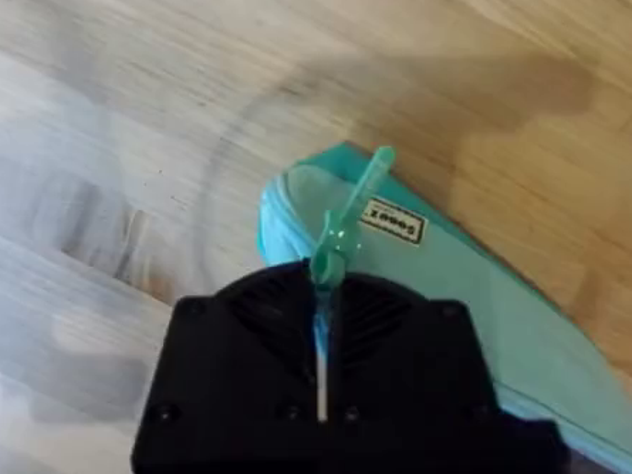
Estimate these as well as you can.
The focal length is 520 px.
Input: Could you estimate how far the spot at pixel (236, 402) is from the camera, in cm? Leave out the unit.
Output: 11
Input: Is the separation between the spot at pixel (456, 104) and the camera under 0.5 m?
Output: Yes.
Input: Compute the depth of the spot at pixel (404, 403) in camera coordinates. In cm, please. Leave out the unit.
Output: 11
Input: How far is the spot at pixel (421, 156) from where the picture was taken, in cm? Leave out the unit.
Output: 29
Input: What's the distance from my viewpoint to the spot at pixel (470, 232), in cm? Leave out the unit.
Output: 30
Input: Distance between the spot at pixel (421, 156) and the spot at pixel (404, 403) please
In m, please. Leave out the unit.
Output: 0.20
